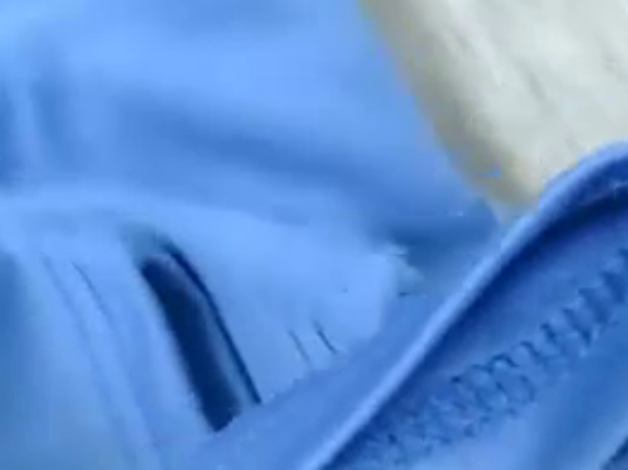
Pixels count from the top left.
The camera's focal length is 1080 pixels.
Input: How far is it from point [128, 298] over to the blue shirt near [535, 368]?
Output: Roughly 5.5 cm
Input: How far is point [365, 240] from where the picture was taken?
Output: Roughly 14.3 cm
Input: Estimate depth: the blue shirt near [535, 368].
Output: Roughly 12.7 cm
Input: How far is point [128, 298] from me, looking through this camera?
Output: Roughly 14.5 cm
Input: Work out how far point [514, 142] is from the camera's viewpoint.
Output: Roughly 18.3 cm
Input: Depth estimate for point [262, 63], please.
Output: Roughly 14.4 cm
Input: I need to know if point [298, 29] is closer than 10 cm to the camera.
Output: No
